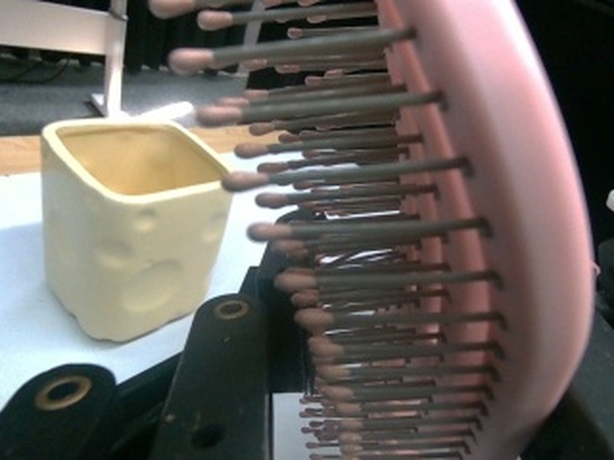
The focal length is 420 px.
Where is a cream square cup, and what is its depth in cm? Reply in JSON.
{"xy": [137, 202], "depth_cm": 19.5}
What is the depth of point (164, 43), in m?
1.943
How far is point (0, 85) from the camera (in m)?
1.601
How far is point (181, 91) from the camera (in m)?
2.170
